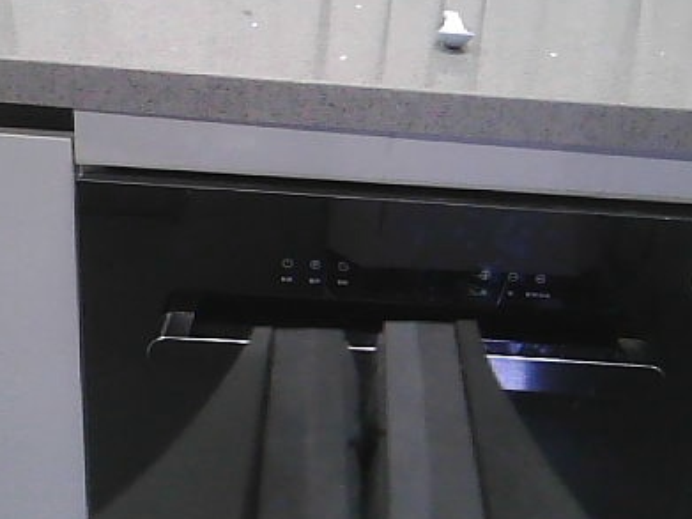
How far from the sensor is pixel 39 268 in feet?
2.568

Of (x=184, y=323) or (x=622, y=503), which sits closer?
(x=184, y=323)

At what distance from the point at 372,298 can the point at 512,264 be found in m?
0.129

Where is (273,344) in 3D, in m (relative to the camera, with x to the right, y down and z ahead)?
(-0.009, 0.011, 0.112)

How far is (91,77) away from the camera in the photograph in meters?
0.712

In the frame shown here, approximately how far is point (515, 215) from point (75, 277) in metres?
0.391

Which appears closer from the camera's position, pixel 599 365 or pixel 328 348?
pixel 328 348

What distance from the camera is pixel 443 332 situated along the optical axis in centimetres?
11.1

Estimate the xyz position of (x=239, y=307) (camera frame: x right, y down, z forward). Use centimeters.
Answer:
(-9.5, 4.3, 80.0)

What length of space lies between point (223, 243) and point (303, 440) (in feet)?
2.246

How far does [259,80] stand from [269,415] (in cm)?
63.6

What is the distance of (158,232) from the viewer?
0.767 metres

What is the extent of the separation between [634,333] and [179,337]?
41.1 cm

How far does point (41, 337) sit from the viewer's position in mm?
815

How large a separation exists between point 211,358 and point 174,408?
0.091 m

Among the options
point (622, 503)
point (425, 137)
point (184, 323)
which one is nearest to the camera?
point (425, 137)

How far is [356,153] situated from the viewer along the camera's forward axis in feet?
2.443

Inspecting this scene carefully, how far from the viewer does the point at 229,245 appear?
0.772 m

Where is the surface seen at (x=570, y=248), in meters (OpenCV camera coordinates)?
(0.199, -0.009, 0.775)

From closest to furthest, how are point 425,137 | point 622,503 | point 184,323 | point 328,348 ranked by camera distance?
point 328,348 < point 425,137 < point 184,323 < point 622,503

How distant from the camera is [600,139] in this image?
2.399ft

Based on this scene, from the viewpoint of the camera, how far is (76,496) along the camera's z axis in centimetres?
89.8
